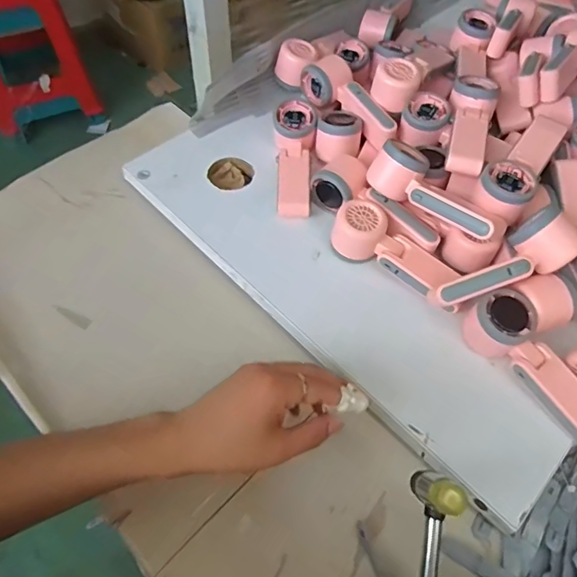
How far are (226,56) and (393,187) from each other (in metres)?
0.29

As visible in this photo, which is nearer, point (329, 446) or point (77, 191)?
point (329, 446)

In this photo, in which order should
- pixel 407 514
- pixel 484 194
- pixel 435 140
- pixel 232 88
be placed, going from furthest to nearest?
pixel 232 88, pixel 435 140, pixel 484 194, pixel 407 514

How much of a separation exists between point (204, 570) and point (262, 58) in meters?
0.62

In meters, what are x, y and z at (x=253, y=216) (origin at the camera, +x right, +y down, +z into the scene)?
(-0.043, -0.089, 0.601)

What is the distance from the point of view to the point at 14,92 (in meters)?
1.49

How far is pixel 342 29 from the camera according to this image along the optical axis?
2.468ft

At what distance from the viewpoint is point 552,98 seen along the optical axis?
595mm

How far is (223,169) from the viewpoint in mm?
649

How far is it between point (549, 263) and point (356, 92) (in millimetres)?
315

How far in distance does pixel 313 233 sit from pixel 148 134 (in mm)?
318

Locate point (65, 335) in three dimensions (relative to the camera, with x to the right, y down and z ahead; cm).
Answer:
(-25.9, 5.4, 58.2)

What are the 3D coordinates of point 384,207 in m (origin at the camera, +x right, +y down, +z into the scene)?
(0.110, -0.092, 0.557)

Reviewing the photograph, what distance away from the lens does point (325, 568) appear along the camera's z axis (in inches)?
17.65

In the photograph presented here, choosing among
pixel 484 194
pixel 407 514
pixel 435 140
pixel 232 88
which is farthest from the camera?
pixel 232 88

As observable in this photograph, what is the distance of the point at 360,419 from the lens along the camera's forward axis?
0.50m

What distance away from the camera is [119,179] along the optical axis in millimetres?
708

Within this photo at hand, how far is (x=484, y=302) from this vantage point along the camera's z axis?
1.610ft

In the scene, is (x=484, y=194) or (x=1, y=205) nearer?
(x=484, y=194)

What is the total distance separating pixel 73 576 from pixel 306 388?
3.206 feet

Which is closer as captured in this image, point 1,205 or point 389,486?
point 389,486

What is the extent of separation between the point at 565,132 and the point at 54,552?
122.8cm

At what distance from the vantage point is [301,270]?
1.868ft
